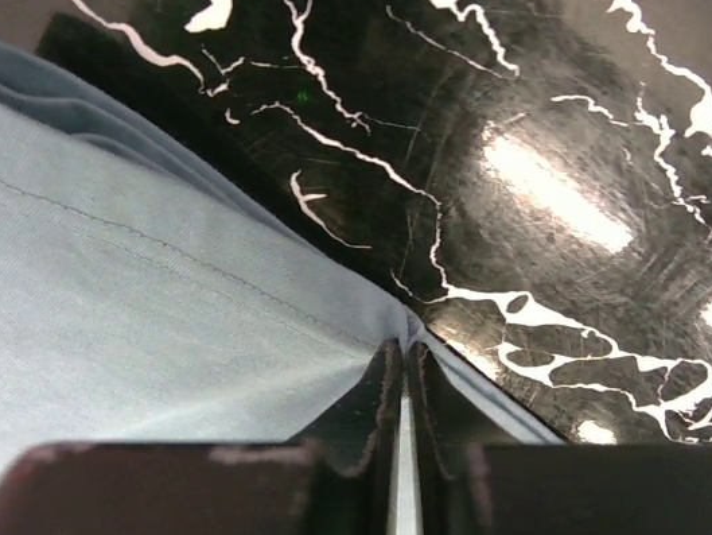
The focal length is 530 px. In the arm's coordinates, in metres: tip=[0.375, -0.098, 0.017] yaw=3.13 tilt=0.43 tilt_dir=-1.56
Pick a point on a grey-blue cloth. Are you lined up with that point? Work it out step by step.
Grey-blue cloth: pixel (150, 307)
Spot straight below the gripper: (404, 340)
Error right in the image ≈ -0.074 m
Error up in the image ≈ 0.012 m
Image right, in the arm's axes = (cos(yaw), sin(yaw)) = (cos(3.13), sin(3.13)) = (-1.000, 0.012)
Image up, in the arm's axes = (-sin(yaw), cos(yaw)) = (-0.012, -1.000)
Move = error right × image right + error up × image up = -0.074 × (-1.000, 0.012) + 0.012 × (-0.012, -1.000) = (0.074, -0.013) m
Goal = tip + move = (0.375, -0.098) + (0.074, -0.013) = (0.449, -0.111) m
Length of the move = √(0.074² + (-0.013)²) = 0.075 m
Lined up (within 0.02 m)? 0.075 ≥ 0.02, so no
